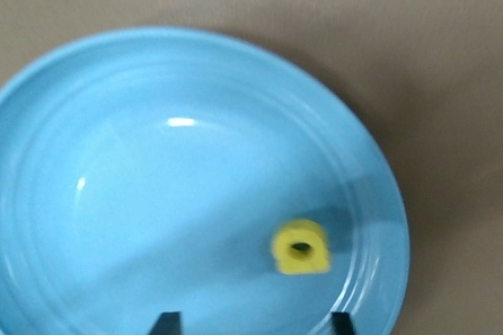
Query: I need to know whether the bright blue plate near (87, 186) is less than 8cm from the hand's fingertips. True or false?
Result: false
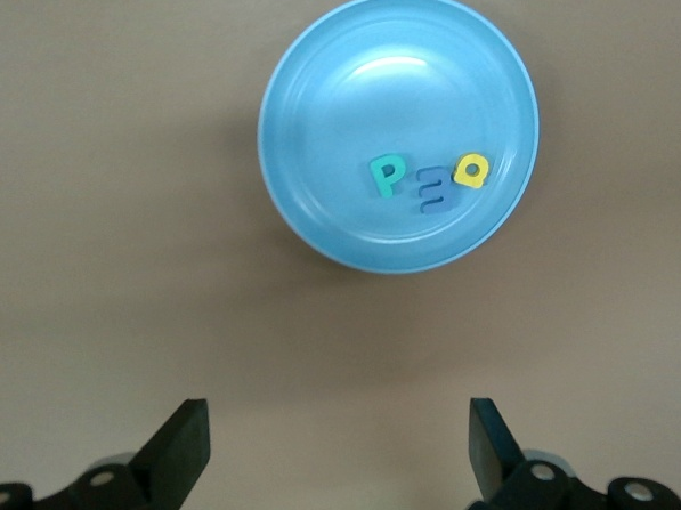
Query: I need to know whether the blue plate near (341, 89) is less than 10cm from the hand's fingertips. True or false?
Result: false
